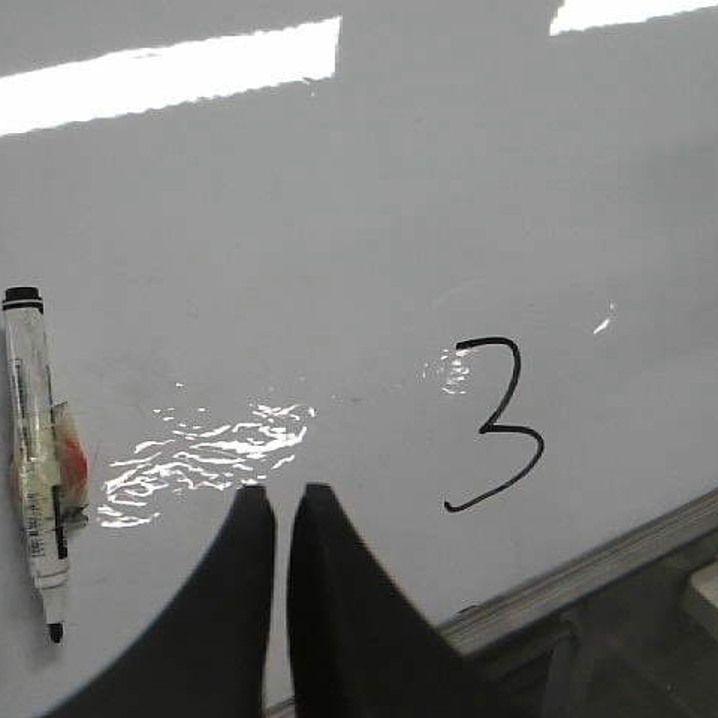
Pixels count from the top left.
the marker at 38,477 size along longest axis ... 5.3 inches.
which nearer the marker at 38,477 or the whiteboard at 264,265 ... The marker.
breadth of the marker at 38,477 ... 0.6 inches.
